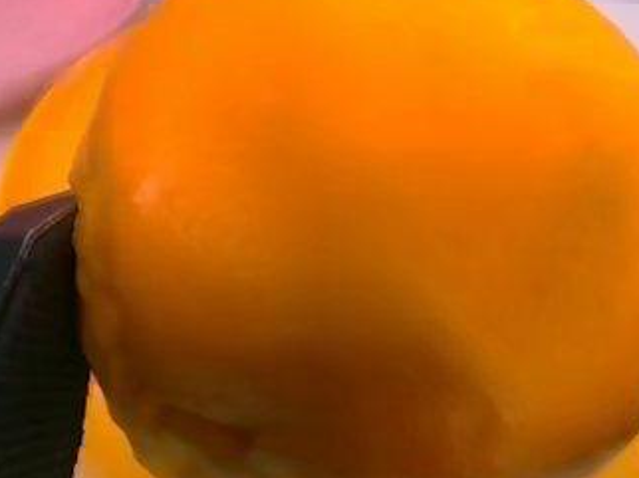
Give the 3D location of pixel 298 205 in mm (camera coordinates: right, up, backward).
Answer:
(-2, 3, -65)

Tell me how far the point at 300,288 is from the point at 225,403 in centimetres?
1.3

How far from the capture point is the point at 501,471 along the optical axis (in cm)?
6.8

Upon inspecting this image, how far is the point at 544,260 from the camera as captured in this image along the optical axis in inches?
2.66

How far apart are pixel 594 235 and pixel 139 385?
0.042 m

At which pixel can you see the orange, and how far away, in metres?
(385, 231), 0.065 metres

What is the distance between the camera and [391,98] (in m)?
0.067

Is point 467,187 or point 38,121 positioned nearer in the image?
point 467,187

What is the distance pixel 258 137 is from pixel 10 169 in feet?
0.522

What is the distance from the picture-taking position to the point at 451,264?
66 mm

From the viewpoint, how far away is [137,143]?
0.069 meters

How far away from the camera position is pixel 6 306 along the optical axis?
0.066m

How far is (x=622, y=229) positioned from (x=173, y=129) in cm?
4.0

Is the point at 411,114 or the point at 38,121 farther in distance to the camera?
the point at 38,121

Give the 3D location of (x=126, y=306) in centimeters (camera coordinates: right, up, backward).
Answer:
(-1.7, -0.6, -6.9)

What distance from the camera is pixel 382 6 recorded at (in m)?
0.071

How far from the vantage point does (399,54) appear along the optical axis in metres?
0.069
